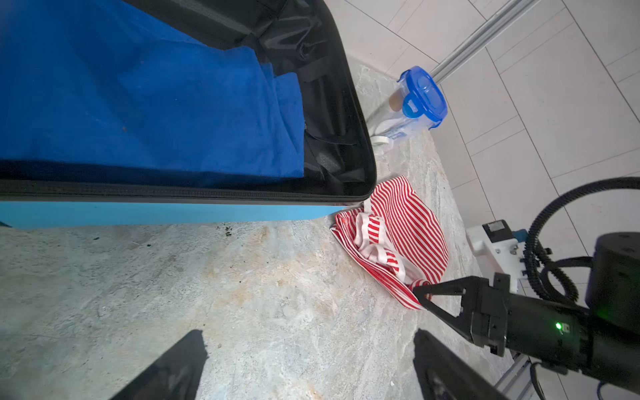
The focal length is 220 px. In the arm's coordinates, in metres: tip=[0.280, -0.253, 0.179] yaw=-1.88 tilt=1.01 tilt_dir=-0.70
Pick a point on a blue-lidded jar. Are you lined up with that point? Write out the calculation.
Blue-lidded jar: pixel (421, 98)
Spot straight below the gripper: (222, 328)
Offset right in the image ≈ 0.193 m
Offset up in the image ≈ 0.264 m
Image right, in the arm's axes = (cos(yaw), sin(yaw)) = (cos(-1.88), sin(-1.88)) = (-0.304, -0.953)
Image up, in the arm's axes = (-sin(yaw), cos(yaw)) = (0.953, -0.304)
Move = offset right × image right + offset up × image up = 0.193 × (-0.304, -0.953) + 0.264 × (0.953, -0.304) = (0.193, -0.264) m
Goal = tip + move = (0.280, -0.253) + (0.193, -0.264) = (0.473, -0.517) m
Length of the move = √(0.193² + (-0.264)²) = 0.327 m
Lined up (within 0.02 m)? 0.327 ≥ 0.02, so no
